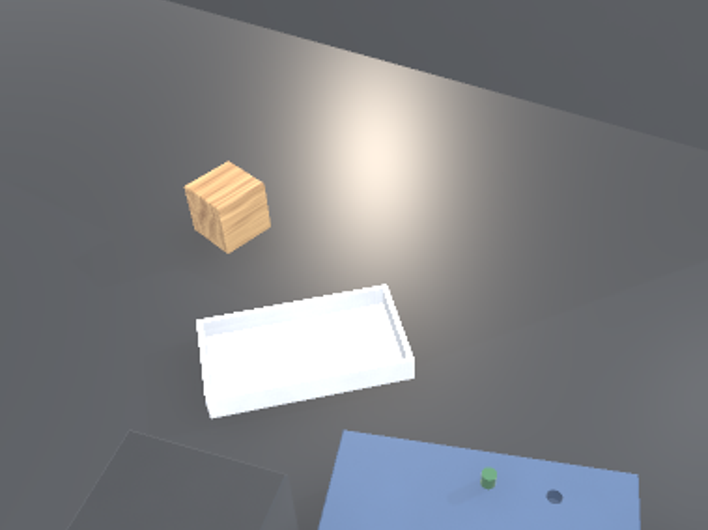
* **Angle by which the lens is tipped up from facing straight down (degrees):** 47
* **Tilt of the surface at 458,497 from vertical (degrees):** 90
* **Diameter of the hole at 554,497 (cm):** 0.7
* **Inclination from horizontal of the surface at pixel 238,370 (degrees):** 0
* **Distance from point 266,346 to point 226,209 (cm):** 9.5
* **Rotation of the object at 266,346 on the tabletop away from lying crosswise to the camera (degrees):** 13
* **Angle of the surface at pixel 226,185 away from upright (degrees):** 90
